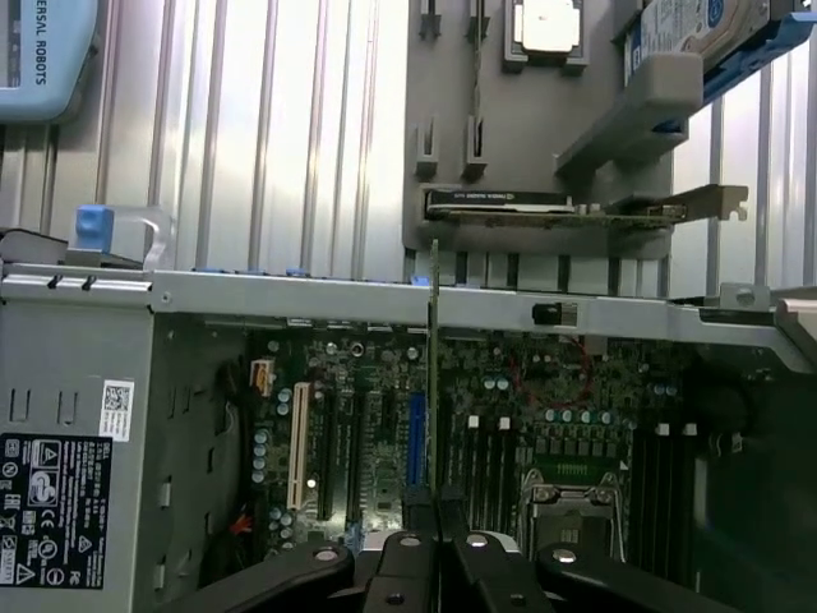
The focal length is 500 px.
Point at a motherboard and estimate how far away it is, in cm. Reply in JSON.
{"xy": [540, 414], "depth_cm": 36.6}
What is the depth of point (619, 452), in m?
0.367
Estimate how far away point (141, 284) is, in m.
0.214
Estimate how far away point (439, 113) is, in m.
0.381
